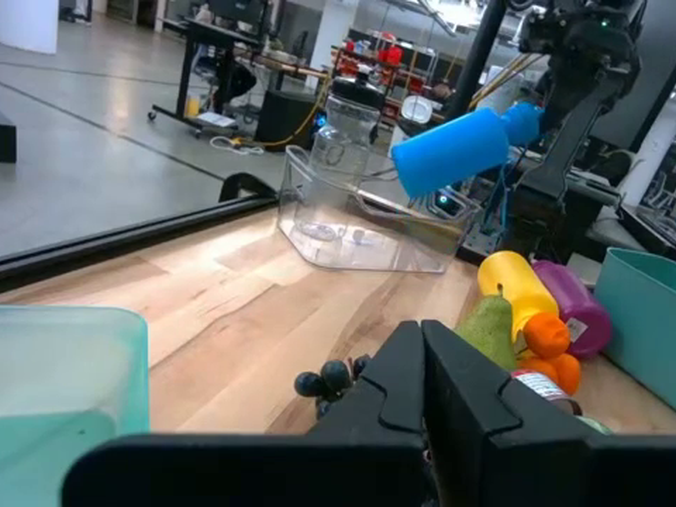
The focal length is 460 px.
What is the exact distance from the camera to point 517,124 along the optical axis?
1.740 feet

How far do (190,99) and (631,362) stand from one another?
4395 mm

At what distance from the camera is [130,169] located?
306.8 cm

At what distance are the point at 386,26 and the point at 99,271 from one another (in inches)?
182.15

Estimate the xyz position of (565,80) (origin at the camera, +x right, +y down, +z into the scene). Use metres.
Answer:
(0.269, -0.204, 0.516)

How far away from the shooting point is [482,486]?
6.2cm

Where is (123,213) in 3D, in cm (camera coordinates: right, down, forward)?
(-111.1, -20.9, 248.2)

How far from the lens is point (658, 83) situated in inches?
38.30

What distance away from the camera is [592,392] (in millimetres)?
463

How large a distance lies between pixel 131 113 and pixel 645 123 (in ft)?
13.464

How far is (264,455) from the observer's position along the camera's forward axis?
0.036 meters

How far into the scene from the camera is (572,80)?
20.20 inches

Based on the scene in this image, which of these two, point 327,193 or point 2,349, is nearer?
point 2,349

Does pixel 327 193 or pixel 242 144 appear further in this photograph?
pixel 242 144

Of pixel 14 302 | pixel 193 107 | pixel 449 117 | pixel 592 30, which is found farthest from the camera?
pixel 193 107

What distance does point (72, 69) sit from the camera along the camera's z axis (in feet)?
15.691

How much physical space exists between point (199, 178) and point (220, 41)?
1439mm

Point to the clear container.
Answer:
[364,218]
